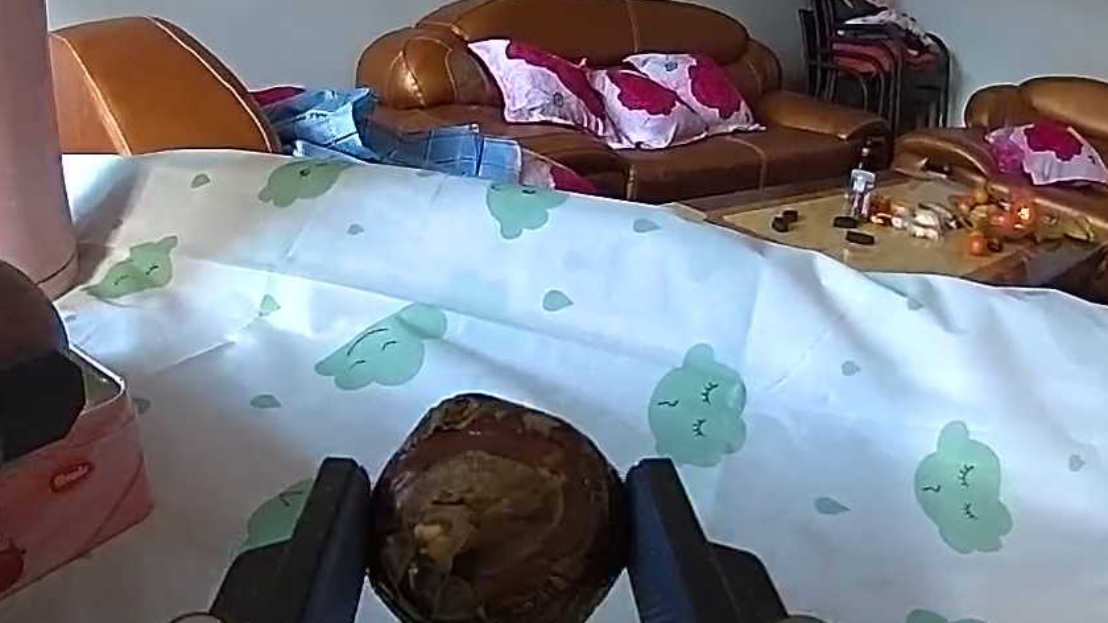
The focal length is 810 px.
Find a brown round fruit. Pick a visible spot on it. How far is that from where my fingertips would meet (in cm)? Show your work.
Where the fingertips would meet: pixel (498, 494), depth ≈ 12.9 cm
Brown round fruit: pixel (499, 545), depth ≈ 10.4 cm
Ahead = object depth − fingertip depth = 10.4 − 12.9 = -2.5 cm
Right of the fingertips ≈ 0.0 cm
Down from the fingertips ≈ 0.0 cm
Total distance = √(ahead² + right² + down²) = √((-2.5)² + 0.0² + 0.0²) = 2.5 cm
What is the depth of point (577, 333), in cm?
37.4
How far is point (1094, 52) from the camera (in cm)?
303.6
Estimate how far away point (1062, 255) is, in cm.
167.0
